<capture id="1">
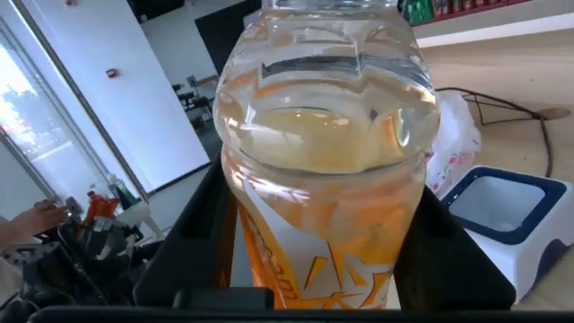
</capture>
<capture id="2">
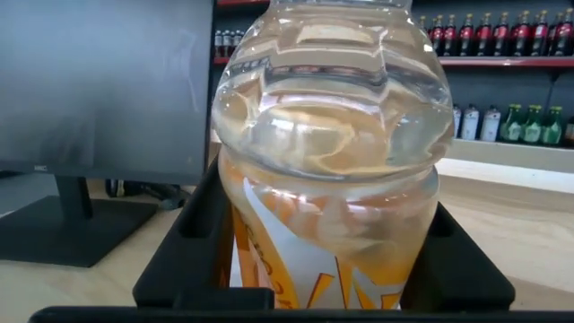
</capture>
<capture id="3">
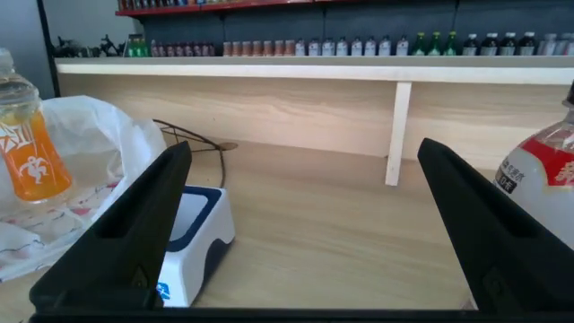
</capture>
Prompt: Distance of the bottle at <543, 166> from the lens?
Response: Close to 14.4 centimeters.

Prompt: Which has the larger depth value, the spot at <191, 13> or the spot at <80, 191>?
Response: The spot at <191, 13> lies farther out.

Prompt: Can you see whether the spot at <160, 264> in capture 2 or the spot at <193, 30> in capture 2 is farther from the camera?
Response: The more distant is the spot at <193, 30> in capture 2.

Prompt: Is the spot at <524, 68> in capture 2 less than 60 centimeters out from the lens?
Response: No

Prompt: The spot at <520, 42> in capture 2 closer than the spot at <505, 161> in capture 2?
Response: No

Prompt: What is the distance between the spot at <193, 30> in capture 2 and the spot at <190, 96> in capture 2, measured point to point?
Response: I'd say 9.4 centimeters.

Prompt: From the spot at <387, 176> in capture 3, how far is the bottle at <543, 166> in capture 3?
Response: It's about 31.0 centimeters.

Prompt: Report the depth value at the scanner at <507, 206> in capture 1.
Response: About 29.5 centimeters.

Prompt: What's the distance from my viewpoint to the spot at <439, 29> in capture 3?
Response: 167.1 centimeters, roughly.

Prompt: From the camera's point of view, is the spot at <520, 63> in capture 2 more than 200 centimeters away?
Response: No

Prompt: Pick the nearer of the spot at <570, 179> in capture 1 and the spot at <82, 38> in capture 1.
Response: Closer: the spot at <570, 179> in capture 1

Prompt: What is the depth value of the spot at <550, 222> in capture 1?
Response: Roughly 27.5 centimeters.

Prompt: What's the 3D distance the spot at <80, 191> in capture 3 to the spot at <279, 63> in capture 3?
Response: Roughly 39.5 centimeters.

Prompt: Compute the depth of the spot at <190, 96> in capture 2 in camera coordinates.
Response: Approximately 42.0 centimeters.

